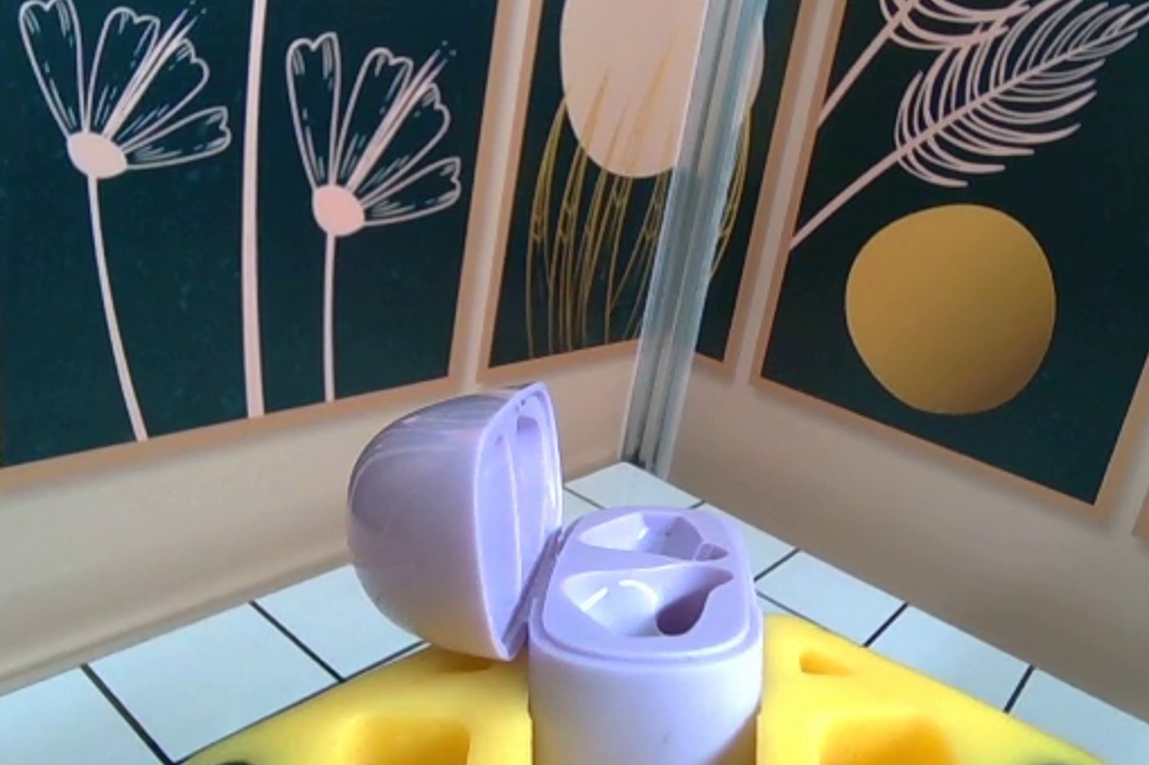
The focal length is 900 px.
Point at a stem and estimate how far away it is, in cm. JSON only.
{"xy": [98, 229], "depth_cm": 46.1}
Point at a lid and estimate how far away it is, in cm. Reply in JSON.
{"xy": [452, 526], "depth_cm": 7.2}
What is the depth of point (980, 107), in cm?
71.5
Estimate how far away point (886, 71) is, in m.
0.756
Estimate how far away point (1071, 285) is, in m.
0.692
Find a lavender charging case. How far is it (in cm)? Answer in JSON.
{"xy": [633, 612], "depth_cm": 7.8}
